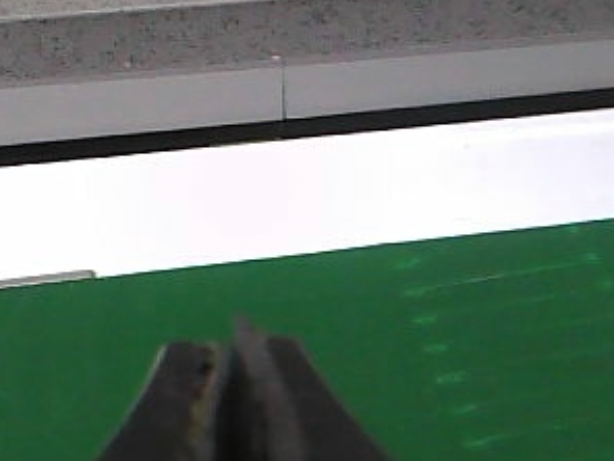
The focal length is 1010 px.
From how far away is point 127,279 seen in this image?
16.27 inches

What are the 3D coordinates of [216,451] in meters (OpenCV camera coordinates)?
(-0.010, 0.023, 0.109)

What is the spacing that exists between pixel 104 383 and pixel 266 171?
0.240m

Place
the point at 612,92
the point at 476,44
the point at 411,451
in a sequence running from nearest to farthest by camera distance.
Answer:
the point at 411,451, the point at 476,44, the point at 612,92

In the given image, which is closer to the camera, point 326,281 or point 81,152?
point 326,281

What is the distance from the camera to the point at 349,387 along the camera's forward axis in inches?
14.54

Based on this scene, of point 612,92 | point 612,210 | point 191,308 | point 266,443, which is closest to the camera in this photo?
point 266,443

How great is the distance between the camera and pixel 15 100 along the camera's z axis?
57.4cm

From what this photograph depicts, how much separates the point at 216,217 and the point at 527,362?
0.224 meters

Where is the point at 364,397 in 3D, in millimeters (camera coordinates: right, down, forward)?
(20, 59, 366)

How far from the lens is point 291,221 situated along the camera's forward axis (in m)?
0.553

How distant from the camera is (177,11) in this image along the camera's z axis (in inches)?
21.54

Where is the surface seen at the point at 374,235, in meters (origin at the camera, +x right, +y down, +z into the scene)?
(0.035, 0.003, 0.542)

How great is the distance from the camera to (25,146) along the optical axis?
600 mm

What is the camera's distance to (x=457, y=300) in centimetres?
40.3

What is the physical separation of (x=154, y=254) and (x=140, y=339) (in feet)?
0.481

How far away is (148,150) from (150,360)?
0.835ft

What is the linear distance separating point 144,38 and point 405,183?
168 mm

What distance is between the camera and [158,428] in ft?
0.315

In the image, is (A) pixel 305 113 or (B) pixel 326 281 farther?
(A) pixel 305 113

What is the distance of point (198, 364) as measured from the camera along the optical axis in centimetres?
11.2

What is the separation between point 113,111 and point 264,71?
0.304ft

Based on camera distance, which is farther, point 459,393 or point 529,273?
point 529,273
